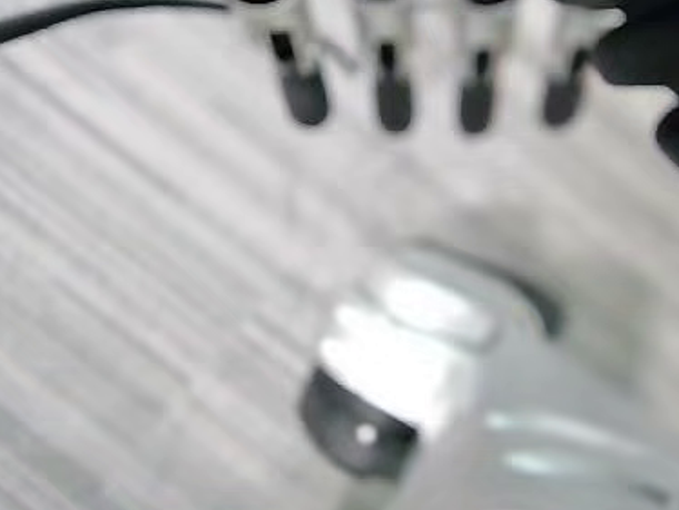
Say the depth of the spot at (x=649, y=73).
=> Its depth is about 6.5 cm.
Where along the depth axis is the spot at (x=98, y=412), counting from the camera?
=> Maybe 56.7 cm.
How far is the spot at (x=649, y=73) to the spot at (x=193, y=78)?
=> I get 56.5 cm.
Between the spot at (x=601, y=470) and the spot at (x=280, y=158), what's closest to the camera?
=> The spot at (x=601, y=470).
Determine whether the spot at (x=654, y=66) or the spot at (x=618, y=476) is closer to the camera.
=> The spot at (x=654, y=66) is the nearer one.
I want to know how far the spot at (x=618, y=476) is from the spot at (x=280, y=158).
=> Straight line: 46.3 cm.
